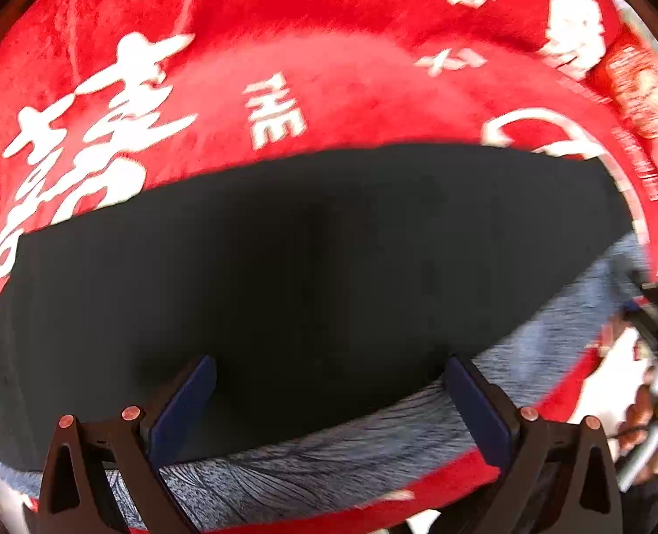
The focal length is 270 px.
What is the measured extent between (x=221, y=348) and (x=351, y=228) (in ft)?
0.257

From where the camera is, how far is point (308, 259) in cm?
11.9

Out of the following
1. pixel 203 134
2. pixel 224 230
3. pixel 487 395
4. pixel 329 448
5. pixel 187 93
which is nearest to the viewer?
pixel 487 395

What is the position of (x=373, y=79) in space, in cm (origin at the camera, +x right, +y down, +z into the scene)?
(3.9, -16.8, 19.8)

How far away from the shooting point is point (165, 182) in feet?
0.477

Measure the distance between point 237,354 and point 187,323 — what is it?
0.091 ft

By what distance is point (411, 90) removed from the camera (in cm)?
19.6

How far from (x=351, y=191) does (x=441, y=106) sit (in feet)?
0.482

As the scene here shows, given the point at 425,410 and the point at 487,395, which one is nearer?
the point at 487,395

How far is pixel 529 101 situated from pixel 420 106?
198mm

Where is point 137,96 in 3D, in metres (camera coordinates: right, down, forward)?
(-0.206, -0.188, 0.194)

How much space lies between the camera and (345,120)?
0.166m

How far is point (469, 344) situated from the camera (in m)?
0.112

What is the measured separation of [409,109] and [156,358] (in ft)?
0.752

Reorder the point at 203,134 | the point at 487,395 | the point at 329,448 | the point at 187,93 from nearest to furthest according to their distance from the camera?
1. the point at 487,395
2. the point at 329,448
3. the point at 203,134
4. the point at 187,93

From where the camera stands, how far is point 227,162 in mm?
150

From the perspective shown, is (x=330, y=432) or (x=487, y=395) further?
(x=330, y=432)

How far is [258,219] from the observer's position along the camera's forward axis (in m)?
0.123

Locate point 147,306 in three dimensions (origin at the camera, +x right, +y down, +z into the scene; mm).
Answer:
(-86, 18, 107)

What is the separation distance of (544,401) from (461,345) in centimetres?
9.1

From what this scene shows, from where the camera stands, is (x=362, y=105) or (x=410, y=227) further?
(x=362, y=105)

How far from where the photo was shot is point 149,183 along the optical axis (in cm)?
14.6

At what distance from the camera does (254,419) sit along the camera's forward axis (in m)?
0.096
